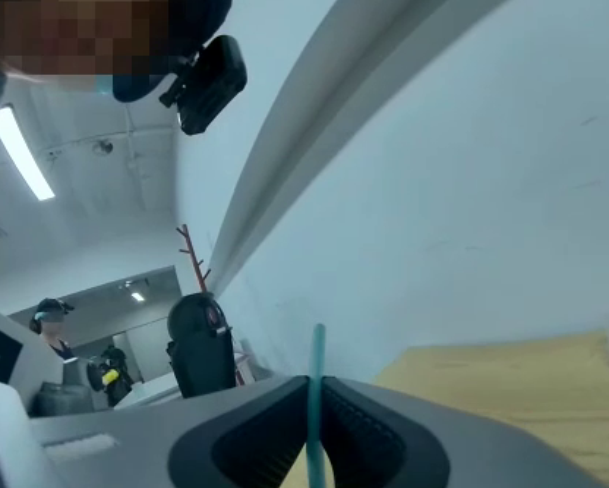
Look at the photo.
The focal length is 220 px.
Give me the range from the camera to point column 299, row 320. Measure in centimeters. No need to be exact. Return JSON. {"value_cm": 98}
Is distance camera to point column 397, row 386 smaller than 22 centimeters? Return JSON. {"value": false}
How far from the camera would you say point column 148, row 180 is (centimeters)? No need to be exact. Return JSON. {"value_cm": 258}
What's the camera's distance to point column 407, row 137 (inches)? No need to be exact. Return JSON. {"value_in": 17}
